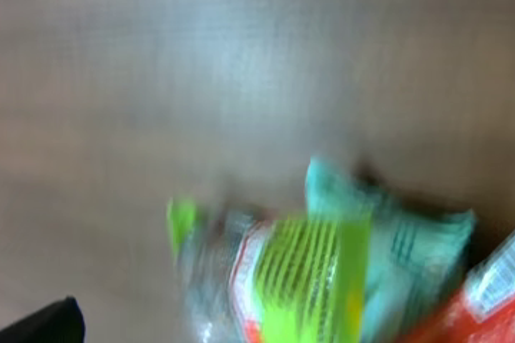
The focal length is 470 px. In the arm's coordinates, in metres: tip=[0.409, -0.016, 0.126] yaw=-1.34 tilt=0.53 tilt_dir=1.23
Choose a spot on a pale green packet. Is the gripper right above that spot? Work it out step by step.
Pale green packet: at (417, 247)
Where the gripper would land: (439, 191)
Offset right in the image ≈ -0.002 m
Offset up in the image ≈ -0.017 m
Image right, in the arm's axes = (cos(yaw), sin(yaw)) = (cos(-1.34), sin(-1.34)) = (0.229, -0.973)
Image up, in the arm's axes = (-sin(yaw), cos(yaw)) = (0.973, 0.229)
Move = offset right × image right + offset up × image up = -0.002 × (0.229, -0.973) + (-0.017) × (0.973, 0.229) = (-0.017, -0.002) m
Goal = tip + move = (0.409, -0.016) + (-0.017, -0.002) = (0.392, -0.018) m
Distance to move = √((-0.017)² + (-0.002)²) = 0.017 m
Lined up (within 0.02 m)? 0.017 < 0.02, so yes
